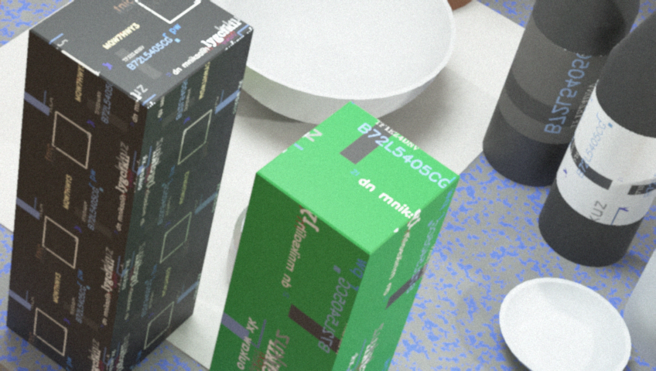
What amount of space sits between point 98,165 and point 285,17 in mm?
363

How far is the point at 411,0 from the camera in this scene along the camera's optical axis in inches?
40.98

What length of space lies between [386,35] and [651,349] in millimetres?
285

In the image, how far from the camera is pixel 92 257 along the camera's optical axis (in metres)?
0.76

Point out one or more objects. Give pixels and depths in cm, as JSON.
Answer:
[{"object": "bowl", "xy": [563, 328], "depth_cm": 92.0}]

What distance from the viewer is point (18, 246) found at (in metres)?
0.79

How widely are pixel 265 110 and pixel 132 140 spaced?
0.32m

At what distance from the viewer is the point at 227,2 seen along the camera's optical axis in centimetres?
101.9

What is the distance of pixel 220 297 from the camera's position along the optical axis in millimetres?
888

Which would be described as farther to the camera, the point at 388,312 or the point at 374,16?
the point at 374,16

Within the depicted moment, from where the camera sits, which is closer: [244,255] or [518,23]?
[244,255]

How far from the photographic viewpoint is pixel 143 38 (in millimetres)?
701

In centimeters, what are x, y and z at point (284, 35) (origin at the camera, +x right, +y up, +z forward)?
(-3.0, 10.2, 104.9)

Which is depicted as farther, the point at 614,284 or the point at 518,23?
the point at 518,23

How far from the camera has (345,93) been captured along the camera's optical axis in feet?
3.36

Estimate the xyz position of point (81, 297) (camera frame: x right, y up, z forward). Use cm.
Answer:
(-12.5, -5.7, 78.3)

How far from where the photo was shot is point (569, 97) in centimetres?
94.6

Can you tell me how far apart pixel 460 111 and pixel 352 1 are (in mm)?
107
